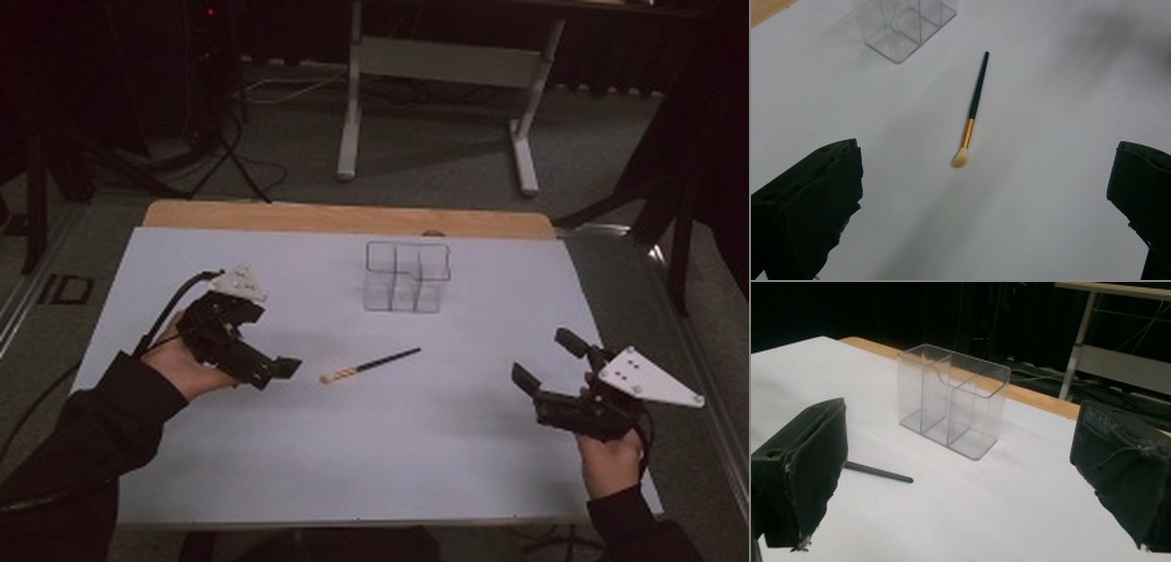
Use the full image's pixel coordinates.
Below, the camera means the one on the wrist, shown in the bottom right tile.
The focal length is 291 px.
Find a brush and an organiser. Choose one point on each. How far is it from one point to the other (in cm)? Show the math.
Brush: at (878, 473), depth ≈ 31.5 cm
Organiser: at (951, 398), depth ≈ 32.6 cm
Offset across the image ≈ 11.4 cm
Depth offset = 32.6 − 31.5 = 1.1 cm
Distance = √(offset across the image² + depth offset²) = √(11.4² + 1.1²) = 11.5 cm
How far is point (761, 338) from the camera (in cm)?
107.6
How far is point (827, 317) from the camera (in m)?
1.357
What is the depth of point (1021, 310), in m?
2.138
